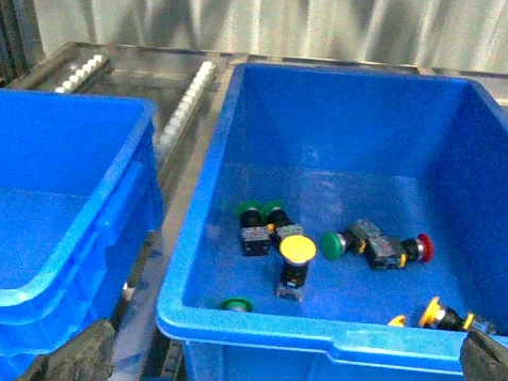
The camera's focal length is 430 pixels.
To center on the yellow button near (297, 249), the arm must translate right.
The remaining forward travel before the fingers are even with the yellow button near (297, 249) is 33.8 cm.
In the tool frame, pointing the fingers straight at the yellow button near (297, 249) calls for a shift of 4.9 cm to the right and 17.7 cm down.
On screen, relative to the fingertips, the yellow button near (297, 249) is higher.
